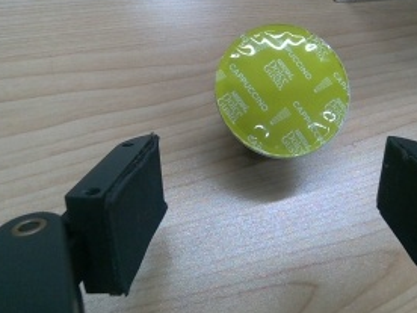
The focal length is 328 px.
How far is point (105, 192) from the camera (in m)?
0.069
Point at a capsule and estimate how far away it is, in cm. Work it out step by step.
Position in the image: (282, 91)
Endpoints: (215, 91), (348, 91)
Size in the image = 348 - 215 = 133 px
Actual size ≈ 5.2 cm
Depth = focal length · actual size / size in the image = 328 · 5.2 / 133 = 12.8 cm
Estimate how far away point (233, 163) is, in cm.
14.6
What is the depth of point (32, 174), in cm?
12.8
